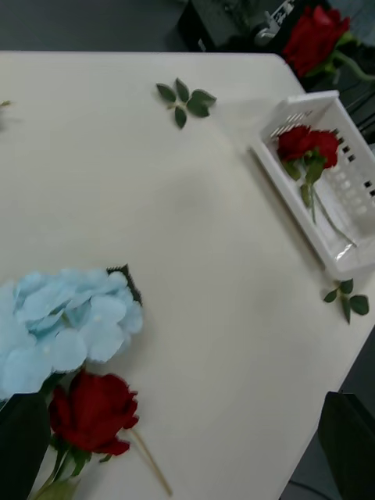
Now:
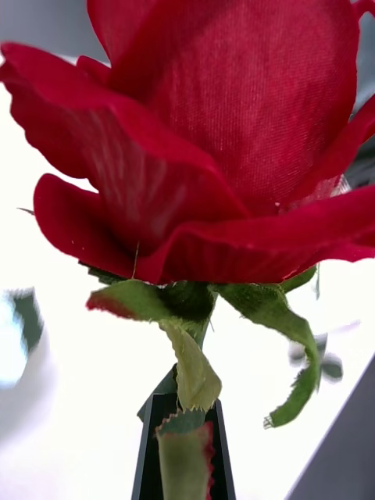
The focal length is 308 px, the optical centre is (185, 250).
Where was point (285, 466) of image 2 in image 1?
[328, 378]
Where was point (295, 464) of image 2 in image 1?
[336, 377]
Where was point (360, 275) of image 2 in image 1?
out of view
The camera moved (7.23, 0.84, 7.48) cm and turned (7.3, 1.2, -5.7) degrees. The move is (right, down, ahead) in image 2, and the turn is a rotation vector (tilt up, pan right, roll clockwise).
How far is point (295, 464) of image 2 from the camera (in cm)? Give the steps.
Same point in image 1: (336, 377)
Lens distortion: too large to triangulate
Depth by eye ≈ 44.5 cm
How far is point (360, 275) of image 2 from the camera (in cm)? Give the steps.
Same point in image 1: out of view, so can't triangulate
Depth by eye ≈ 67.6 cm
